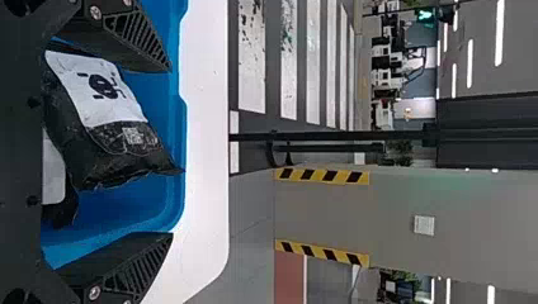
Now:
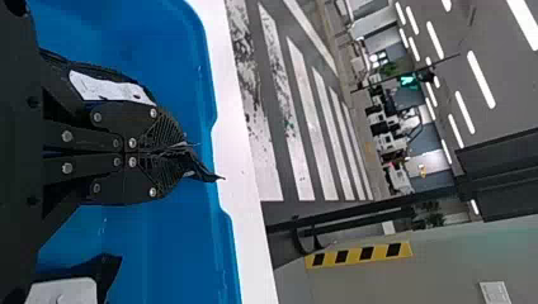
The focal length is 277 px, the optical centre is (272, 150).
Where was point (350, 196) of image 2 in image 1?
[332, 124]
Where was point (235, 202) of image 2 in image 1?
[202, 97]
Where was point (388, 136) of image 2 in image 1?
[387, 72]
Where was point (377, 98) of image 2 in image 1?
[388, 28]
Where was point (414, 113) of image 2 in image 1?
[420, 54]
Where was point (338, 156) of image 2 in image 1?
[330, 82]
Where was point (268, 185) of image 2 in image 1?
[252, 96]
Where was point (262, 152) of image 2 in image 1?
[252, 61]
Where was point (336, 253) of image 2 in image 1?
[303, 171]
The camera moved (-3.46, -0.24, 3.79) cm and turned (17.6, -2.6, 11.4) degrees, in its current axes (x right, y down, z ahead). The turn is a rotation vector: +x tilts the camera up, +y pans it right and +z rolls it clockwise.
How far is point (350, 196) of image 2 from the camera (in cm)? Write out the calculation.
Same point in image 1: (332, 124)
Lens distortion: small
With the camera's turn undone = (332, 124) rotated by (-17.6, 2.6, -11.4) degrees = (348, 197)
Disparity in x = 348 − 350 = -2 px, too small to triangulate
Depth by eye ≈ 421.5 cm
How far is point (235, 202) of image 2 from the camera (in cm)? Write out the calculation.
Same point in image 1: (202, 97)
Lens distortion: small
With the camera's turn undone = (202, 97) rotated by (-17.6, 2.6, -11.4) degrees = (215, 196)
Disparity in x = 215 − 235 = -20 px
Pixels from centre = 215 − 272 = -57 px
Depth = (focal length × move right − pixels from centre × move ahead) ÷ disparity = (277 × (-3.46) − (-57) × 3.79) ÷ (-20) = (-958.42 − (-216.03)) ÷ (-20) = -742.39 ÷ (-20) = 37.1 cm
